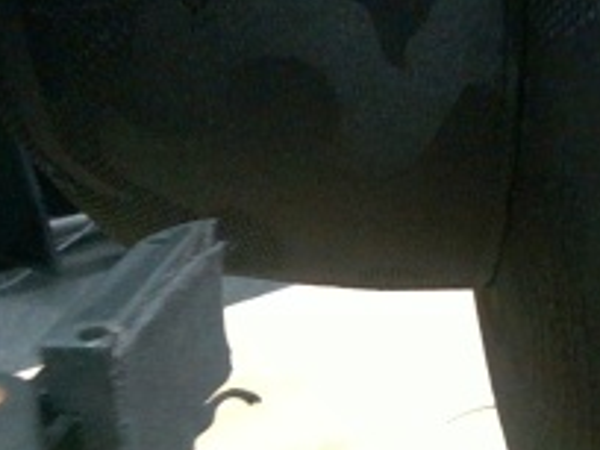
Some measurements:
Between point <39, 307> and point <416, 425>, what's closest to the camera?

The closer one is point <416, 425>.

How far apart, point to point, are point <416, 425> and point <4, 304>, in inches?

I'd say 65.9 inches.

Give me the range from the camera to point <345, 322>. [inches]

About 20.5 inches.

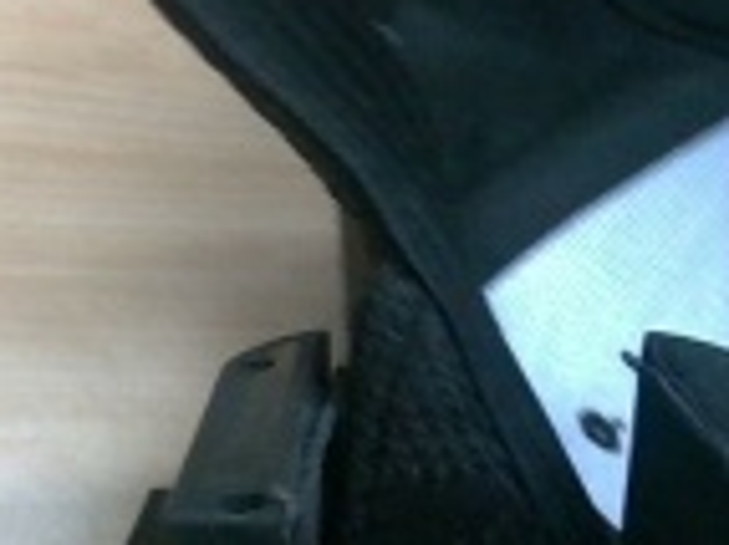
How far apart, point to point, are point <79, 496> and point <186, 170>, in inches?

I'd say 2.8 inches.

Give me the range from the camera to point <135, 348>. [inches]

About 7.1 inches.

